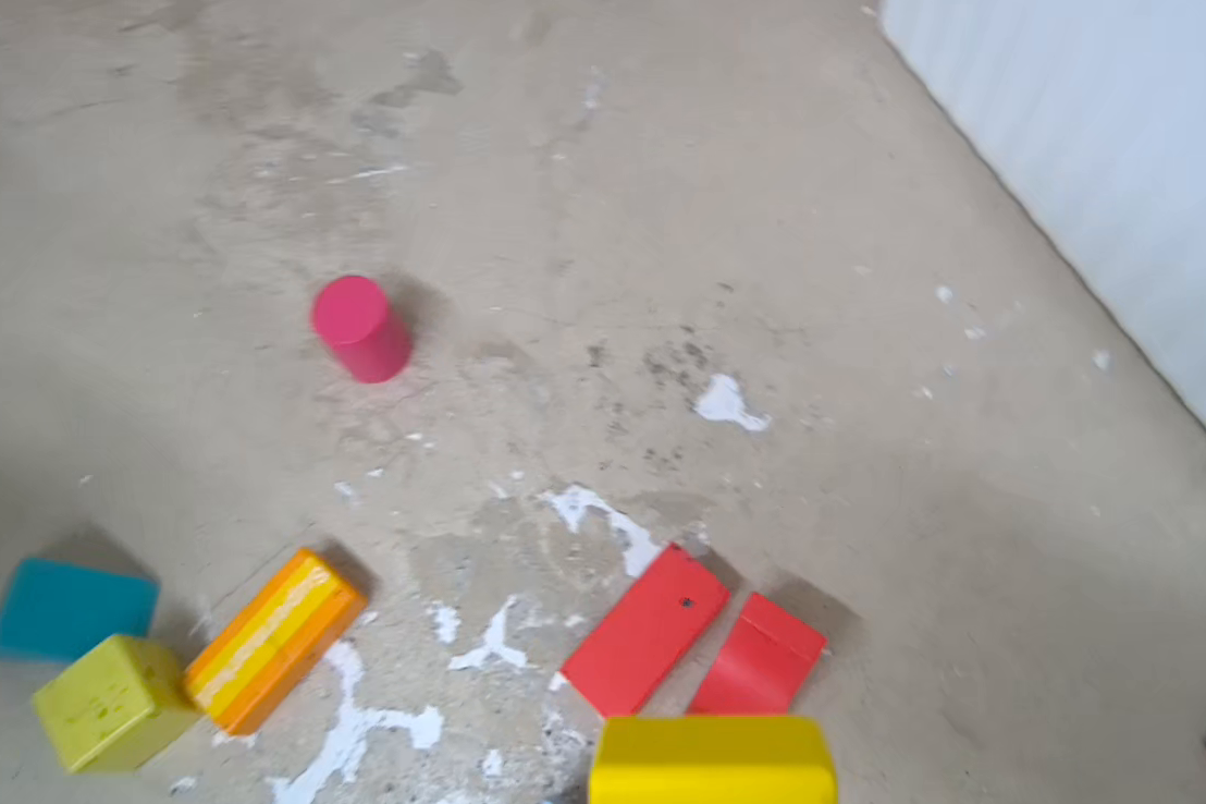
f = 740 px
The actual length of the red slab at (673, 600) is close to 5.8cm.
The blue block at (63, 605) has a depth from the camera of 25.6cm.
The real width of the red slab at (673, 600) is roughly 2.9cm.
